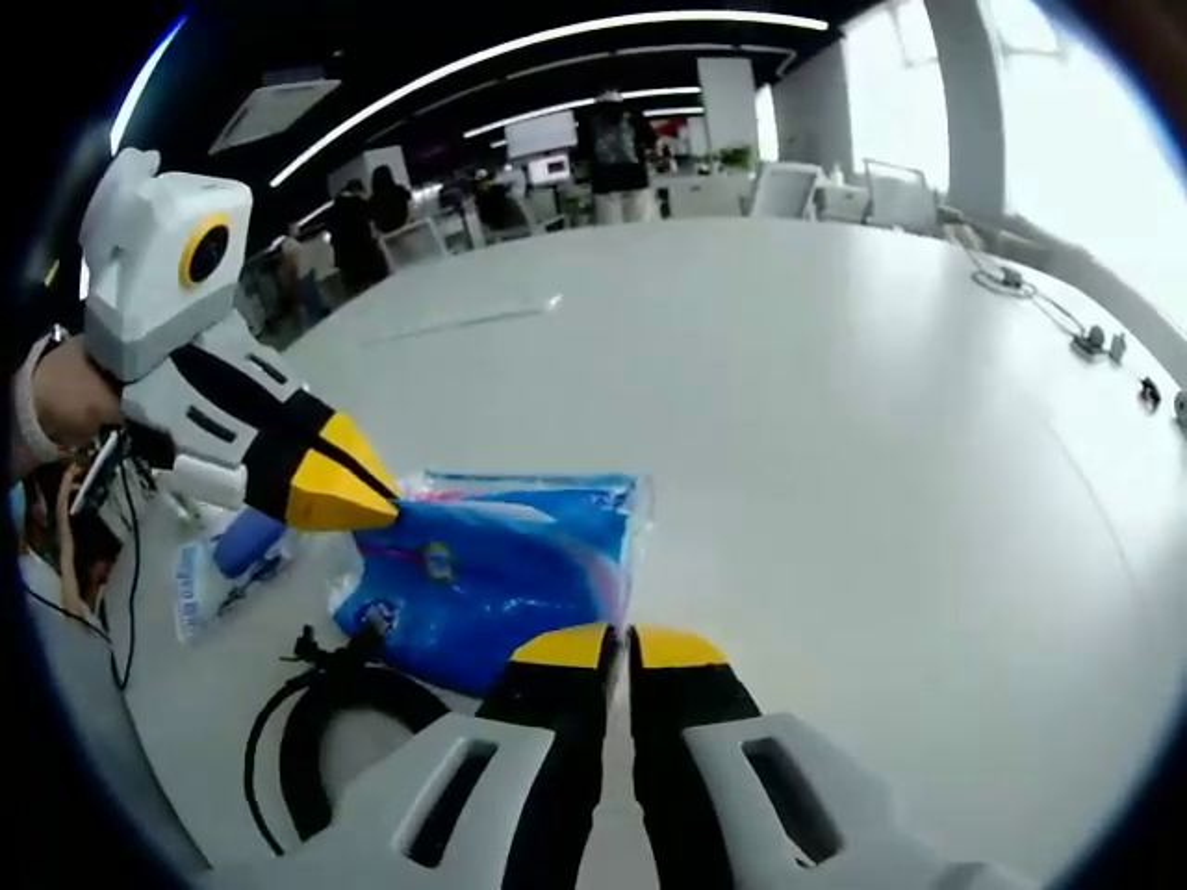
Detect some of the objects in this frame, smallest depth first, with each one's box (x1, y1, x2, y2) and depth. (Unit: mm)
1. white office chair: [749, 161, 823, 219]; 1165 mm
2. white office chair: [380, 217, 449, 273]; 2266 mm
3. computer monitor: [527, 154, 571, 187]; 2646 mm

